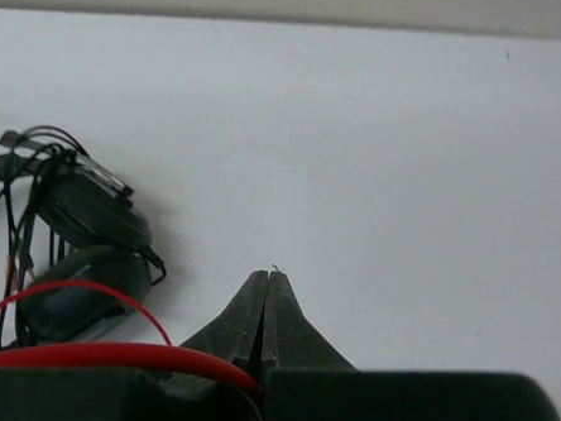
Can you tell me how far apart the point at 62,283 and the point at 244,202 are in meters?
0.161

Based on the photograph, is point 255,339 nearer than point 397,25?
Yes

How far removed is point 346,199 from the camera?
0.424 m

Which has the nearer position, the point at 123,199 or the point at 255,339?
the point at 255,339

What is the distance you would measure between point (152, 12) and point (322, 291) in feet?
1.093

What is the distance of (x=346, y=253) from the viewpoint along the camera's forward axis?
404 millimetres

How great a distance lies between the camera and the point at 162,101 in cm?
46.5

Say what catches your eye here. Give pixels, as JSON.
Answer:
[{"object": "cable", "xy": [87, 355]}]

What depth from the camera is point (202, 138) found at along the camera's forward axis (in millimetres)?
449

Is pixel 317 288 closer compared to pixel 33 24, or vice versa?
pixel 317 288

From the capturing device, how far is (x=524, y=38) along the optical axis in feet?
1.632

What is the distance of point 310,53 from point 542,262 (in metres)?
0.284

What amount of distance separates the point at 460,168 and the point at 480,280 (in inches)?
4.02

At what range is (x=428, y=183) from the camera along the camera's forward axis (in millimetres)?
431

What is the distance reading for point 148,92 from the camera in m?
0.470

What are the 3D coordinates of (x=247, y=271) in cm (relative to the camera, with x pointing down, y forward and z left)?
(4.9, 39.8, 2.7)

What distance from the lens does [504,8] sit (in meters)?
0.465

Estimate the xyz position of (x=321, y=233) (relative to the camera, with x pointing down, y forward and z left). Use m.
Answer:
(0.019, 0.411, -0.034)
